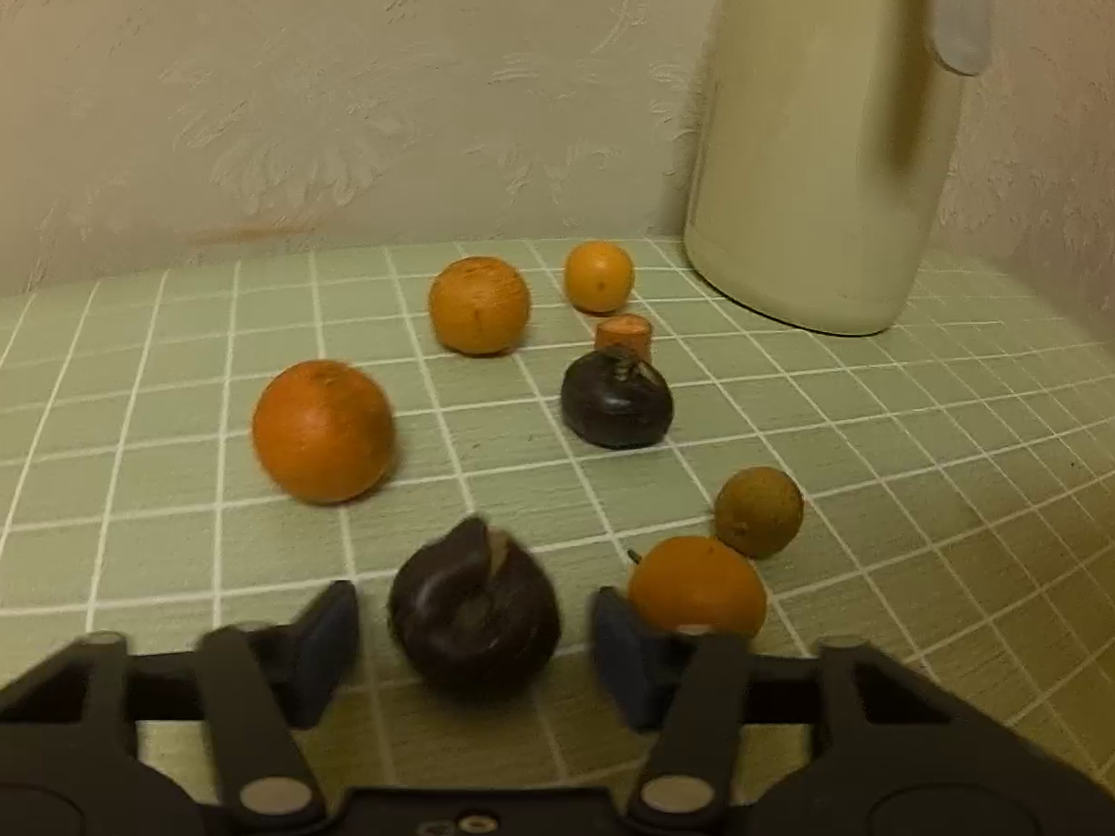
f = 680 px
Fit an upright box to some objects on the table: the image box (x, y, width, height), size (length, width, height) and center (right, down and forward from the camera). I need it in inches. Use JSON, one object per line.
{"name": "small brown fruit", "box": [389, 516, 172, 182], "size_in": [1.3, 1.1, 1.3], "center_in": [-0.7, 1.8, 5.6]}

